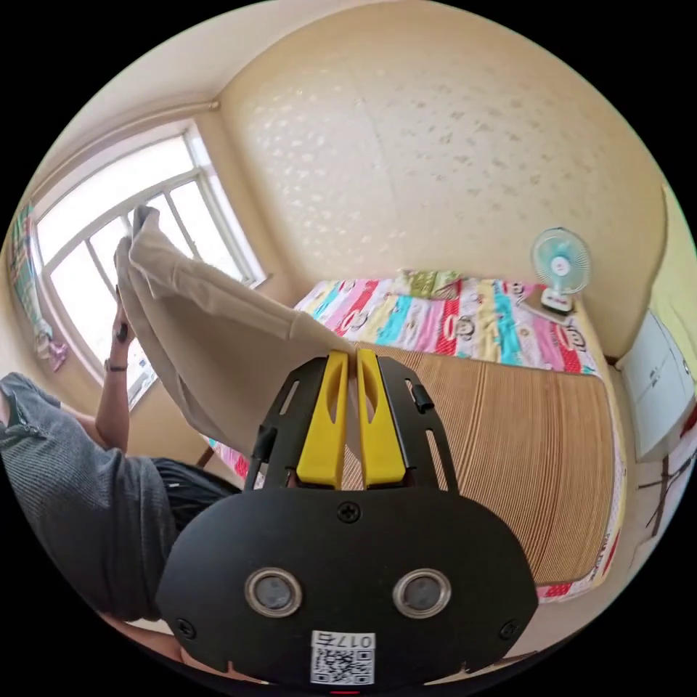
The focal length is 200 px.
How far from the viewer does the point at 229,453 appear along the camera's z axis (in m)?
0.875

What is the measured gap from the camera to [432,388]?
877 millimetres

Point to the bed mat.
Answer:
(508,450)

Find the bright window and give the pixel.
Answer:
(94, 218)
